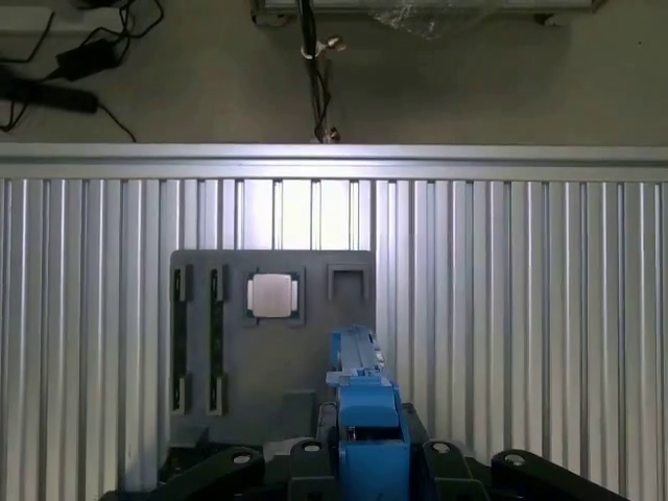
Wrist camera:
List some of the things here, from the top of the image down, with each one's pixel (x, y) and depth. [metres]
black power adapter: [92, 57]; 1.254 m
black power strip: [86, 101]; 1.261 m
gray plastic board: [233, 371]; 0.409 m

